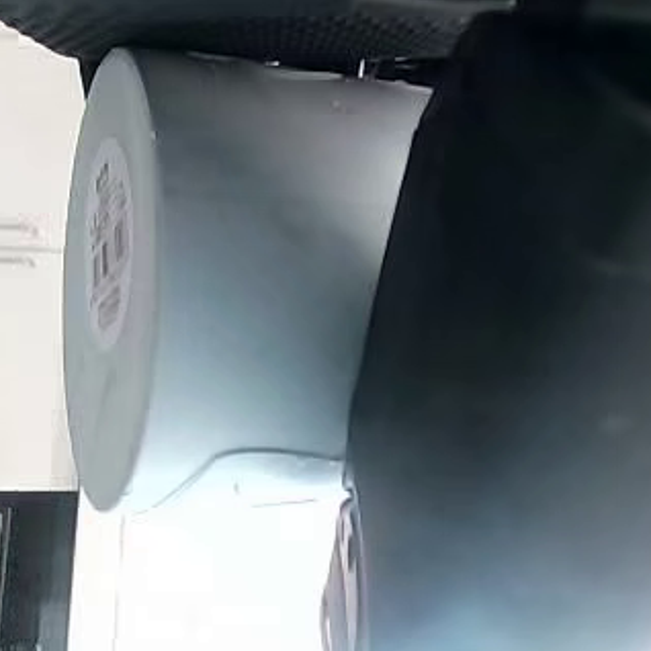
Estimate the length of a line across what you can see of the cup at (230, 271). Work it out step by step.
Physical size ≈ 5.4 cm
Edge pixels: (200, 480), (260, 64)
Size in the image = √((260 − 200)² + (480 − 64)²) = 420 px
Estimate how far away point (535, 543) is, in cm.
5.5
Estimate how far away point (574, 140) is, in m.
0.046
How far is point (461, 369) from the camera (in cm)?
5.5
